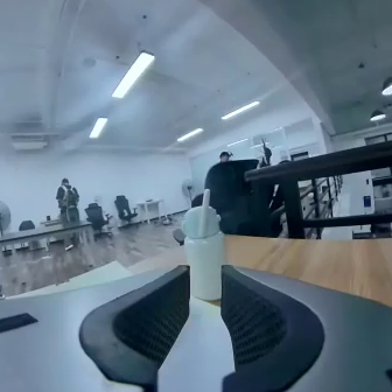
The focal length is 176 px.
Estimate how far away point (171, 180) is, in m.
6.102
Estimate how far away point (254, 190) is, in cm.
76.7
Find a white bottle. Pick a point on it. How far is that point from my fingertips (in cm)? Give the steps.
Where the fingertips would meet: pixel (196, 262), depth ≈ 10.7 cm
White bottle: pixel (204, 258), depth ≈ 30.5 cm
Forward = object depth - fingertip depth = 30.5 - 10.7 = 19.8 cm
Right of the fingertips ≈ 0.4 cm
Down from the fingertips ≈ 9.1 cm
Straight-line distance = √(forward² + right² + down²) = √(19.8² + 0.4² + 9.1²) = 21.8 cm
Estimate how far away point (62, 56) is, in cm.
202.9
